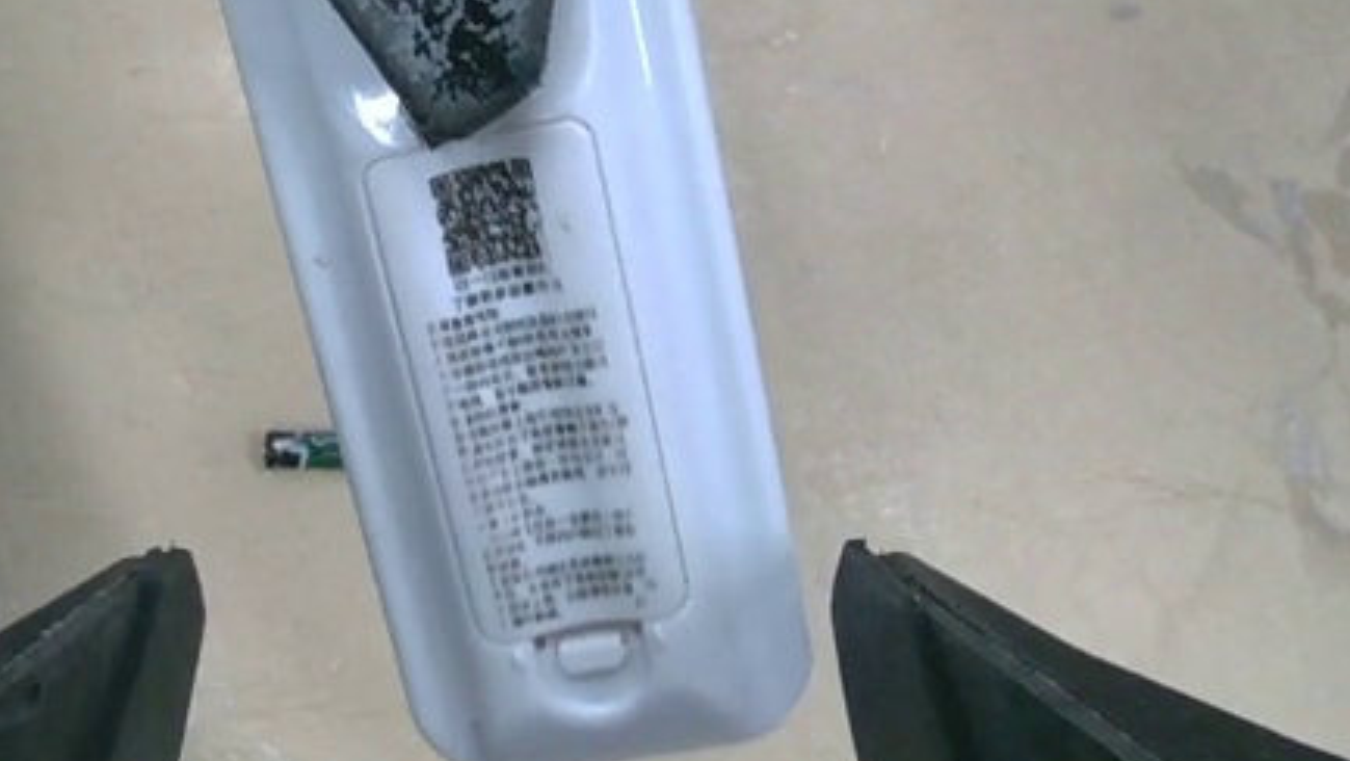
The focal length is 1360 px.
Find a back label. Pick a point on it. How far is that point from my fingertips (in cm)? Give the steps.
Where the fingertips would meet: pixel (519, 543), depth ≈ 14.8 cm
Back label: pixel (537, 394), depth ≈ 14.1 cm
Ahead = object depth − fingertip depth = 14.1 − 14.8 = -0.7 cm
Right of the fingertips ≈ 0.2 cm
Down from the fingertips ≈ -1.7 cm
Distance = √(ahead² + right² + down²) = √((-0.7)² + 0.2² + (-1.7)²) = 1.8 cm
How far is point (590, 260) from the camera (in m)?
0.138
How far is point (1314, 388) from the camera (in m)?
0.399
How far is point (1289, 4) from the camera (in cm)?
42.9
